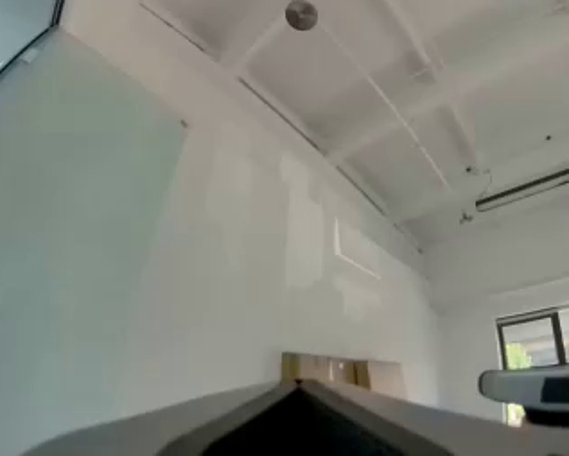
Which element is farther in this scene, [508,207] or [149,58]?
[508,207]

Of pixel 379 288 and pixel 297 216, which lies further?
pixel 379 288

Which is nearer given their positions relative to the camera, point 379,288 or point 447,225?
point 379,288

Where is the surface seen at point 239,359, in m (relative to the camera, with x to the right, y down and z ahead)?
(-0.247, 0.703, 1.342)

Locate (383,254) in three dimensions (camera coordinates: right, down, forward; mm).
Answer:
(1153, 298, 3026)

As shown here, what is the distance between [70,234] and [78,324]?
33.4 cm

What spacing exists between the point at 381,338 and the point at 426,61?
8.696 ft

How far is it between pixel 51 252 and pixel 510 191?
147.28 inches

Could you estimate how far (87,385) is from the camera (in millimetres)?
770

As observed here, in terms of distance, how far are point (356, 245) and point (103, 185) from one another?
220.9 centimetres

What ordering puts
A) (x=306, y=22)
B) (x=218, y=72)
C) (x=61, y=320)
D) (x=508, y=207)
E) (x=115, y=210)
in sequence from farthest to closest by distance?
(x=508, y=207) > (x=218, y=72) > (x=306, y=22) > (x=115, y=210) > (x=61, y=320)

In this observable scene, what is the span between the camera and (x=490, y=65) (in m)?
1.80

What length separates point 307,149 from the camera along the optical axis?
9.587 ft

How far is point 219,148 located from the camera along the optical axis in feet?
5.83

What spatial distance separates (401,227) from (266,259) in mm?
3024

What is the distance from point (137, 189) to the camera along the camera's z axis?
1.16 m

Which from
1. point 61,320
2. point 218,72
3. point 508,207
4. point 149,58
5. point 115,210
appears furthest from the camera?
point 508,207

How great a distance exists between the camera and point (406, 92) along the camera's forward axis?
239.5cm

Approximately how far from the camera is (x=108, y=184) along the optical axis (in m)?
1.06

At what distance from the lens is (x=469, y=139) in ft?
8.50

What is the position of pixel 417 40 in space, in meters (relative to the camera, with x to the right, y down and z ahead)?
(1.114, -1.644, 1.947)

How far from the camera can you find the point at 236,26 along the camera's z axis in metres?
2.18

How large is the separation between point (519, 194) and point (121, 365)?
3.67 m
